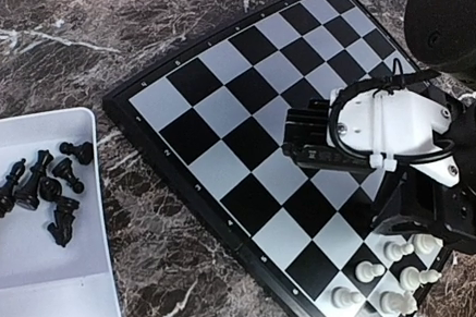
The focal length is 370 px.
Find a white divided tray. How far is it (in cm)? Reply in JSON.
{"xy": [35, 305], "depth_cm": 19.2}
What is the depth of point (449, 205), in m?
0.187
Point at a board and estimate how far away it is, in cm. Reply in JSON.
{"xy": [203, 112], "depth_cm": 25.6}
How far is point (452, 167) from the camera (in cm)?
19.2
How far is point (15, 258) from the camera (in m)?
0.193
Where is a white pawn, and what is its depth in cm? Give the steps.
Pixel: (367, 272)
Endpoints: (355, 272), (385, 272)
Apparent size = 385 - 355 = 30 px
True size: about 2.2 cm
Distance = focal length * true size / apparent size = 370 * 2.2 / 30 = 27.1 cm
